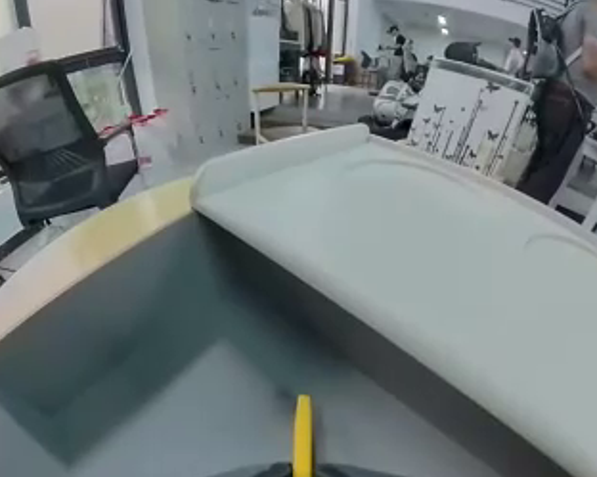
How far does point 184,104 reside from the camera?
98.32 inches

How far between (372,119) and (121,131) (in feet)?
5.337

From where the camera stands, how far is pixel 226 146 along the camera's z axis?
3173 mm

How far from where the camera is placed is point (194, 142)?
2.683 m

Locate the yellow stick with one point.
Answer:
(299, 474)

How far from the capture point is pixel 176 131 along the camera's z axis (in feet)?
8.718

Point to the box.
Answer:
(75, 372)

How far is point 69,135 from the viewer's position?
0.951 metres

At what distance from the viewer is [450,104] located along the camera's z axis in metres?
0.264

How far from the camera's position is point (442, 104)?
10.55 inches

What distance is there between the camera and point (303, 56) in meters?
4.587

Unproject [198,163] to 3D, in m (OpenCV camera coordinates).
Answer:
(-0.935, -0.730, 2.741)

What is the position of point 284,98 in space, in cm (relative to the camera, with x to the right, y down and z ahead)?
(-20.0, -200.8, 418.3)
